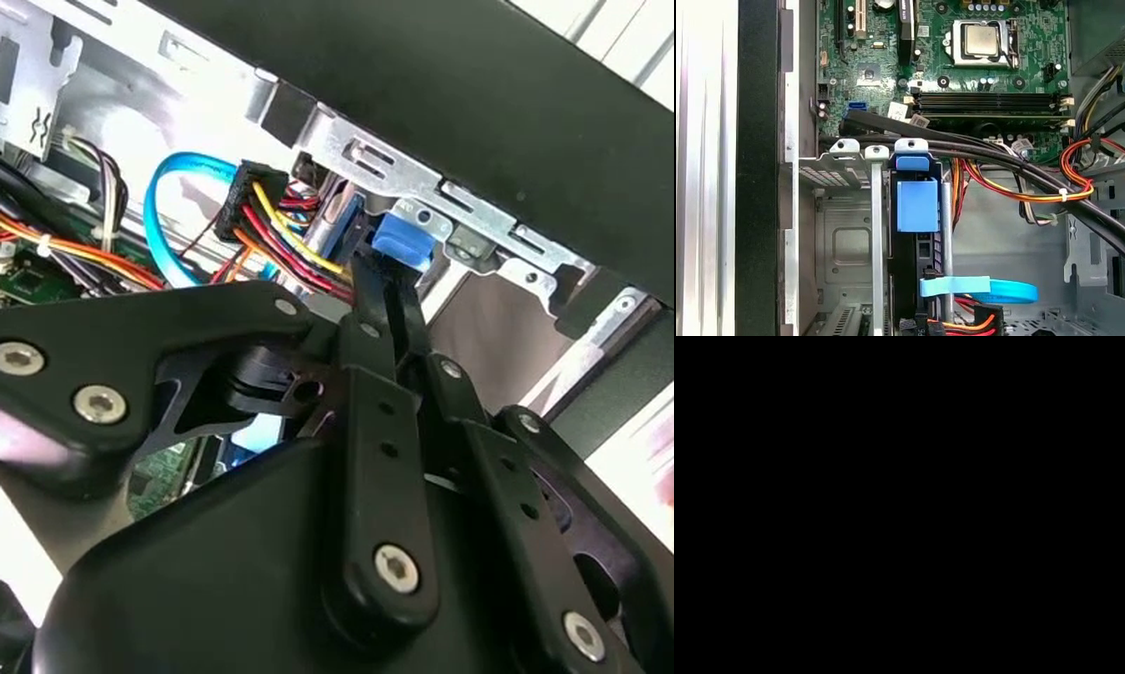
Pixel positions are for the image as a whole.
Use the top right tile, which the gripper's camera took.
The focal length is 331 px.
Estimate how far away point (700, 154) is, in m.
0.319
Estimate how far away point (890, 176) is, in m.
0.175
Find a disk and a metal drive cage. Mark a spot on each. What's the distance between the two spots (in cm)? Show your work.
Disk: at (915, 251), depth ≈ 17.3 cm
Metal drive cage: at (877, 241), depth ≈ 17.0 cm
Difference across the image ≈ 2.0 cm
Depth difference = 17.3 - 17.0 = 0.3 cm
Straight-line distance = √(difference across the image² + depth difference²) = √(2.0² + 0.3²) = 2.0 cm
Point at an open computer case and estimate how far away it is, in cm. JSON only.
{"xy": [761, 167], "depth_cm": 15.0}
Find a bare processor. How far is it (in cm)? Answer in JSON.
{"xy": [982, 40], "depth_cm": 31.5}
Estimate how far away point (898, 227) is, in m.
0.168
